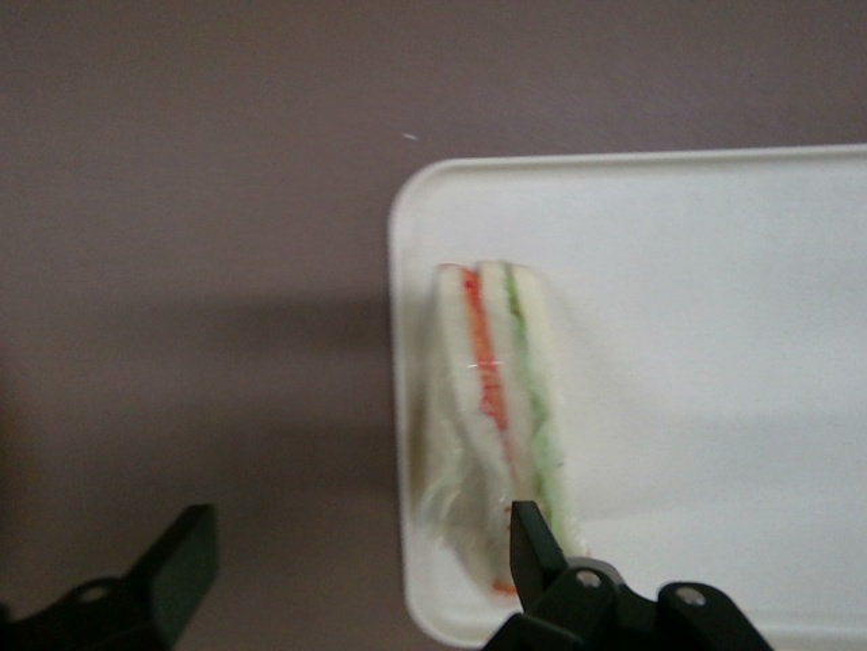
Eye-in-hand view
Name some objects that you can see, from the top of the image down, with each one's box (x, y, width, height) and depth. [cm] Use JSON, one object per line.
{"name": "white tray", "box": [390, 145, 477, 506], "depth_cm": 26.8}
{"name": "wrapped sandwich", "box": [421, 262, 164, 331], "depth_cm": 21.2}

